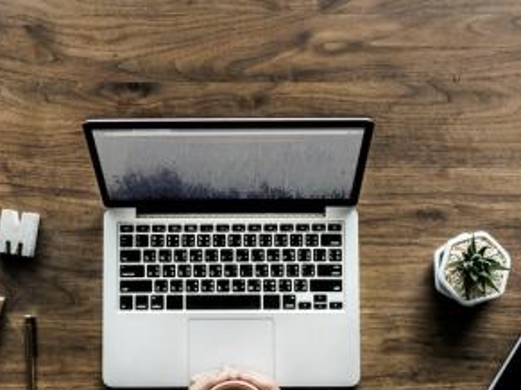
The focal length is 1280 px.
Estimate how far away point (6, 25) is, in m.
1.589
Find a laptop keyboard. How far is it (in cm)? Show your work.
Location: (231, 265)
Edges: (119, 265), (342, 265)
Apparent size = 342 - 119 = 223 px
Real size ~ 26.8 cm
Distance from the camera = focal length * real size / apparent size = 1280 * 26.8 / 223 = 153.8 cm
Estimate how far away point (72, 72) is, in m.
1.584
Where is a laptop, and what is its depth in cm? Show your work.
Location: (230, 247)
Edges: (230, 118), (230, 365)
Apparent size = 365 - 118 = 247 px
Real size ~ 29.6 cm
Distance from the camera = focal length * real size / apparent size = 1280 * 29.6 / 247 = 153.4 cm
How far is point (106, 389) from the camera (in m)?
1.546
